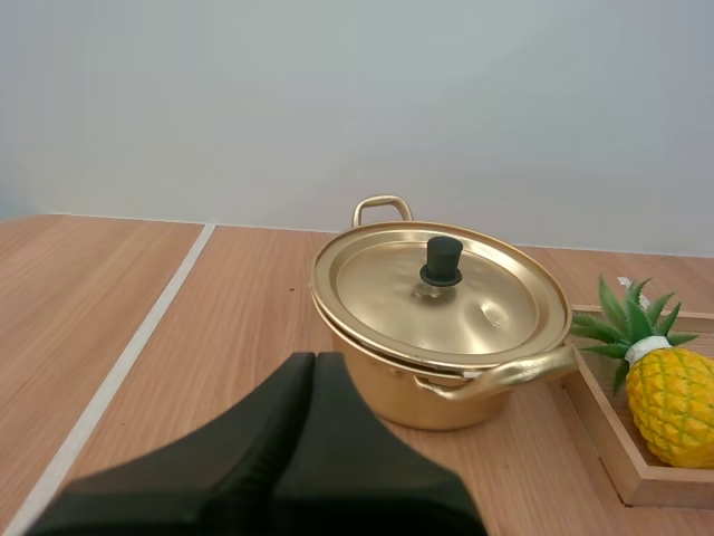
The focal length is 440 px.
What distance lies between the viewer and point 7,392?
27.2 cm

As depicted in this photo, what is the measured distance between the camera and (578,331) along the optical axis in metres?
0.323

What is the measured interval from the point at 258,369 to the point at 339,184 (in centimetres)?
23.0

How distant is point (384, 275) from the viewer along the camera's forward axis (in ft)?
0.953

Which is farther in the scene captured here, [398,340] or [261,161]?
[261,161]

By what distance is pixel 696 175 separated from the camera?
0.463 metres

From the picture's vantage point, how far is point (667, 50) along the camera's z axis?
396 millimetres

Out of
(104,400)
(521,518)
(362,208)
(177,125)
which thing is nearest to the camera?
(521,518)

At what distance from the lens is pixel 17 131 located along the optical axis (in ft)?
1.406

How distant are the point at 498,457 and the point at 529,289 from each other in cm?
11.2

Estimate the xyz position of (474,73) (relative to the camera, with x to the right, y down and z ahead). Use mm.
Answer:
(103, -182, 405)

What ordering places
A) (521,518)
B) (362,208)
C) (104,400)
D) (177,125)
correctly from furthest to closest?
(177,125)
(362,208)
(104,400)
(521,518)

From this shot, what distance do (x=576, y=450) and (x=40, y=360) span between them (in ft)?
1.187

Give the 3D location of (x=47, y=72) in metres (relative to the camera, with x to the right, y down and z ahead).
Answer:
(-0.295, -0.181, 0.399)

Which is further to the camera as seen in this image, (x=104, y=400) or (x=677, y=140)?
(x=677, y=140)

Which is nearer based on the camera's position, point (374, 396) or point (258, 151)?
point (374, 396)

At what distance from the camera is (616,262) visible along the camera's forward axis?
488mm

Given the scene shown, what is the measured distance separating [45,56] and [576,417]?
0.535 meters

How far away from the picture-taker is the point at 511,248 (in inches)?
13.17

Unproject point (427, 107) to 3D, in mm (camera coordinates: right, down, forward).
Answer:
(61, -155, 422)

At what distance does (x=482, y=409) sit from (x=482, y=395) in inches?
2.09

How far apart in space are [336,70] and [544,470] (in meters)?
0.364

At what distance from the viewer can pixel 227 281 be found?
15.60 inches
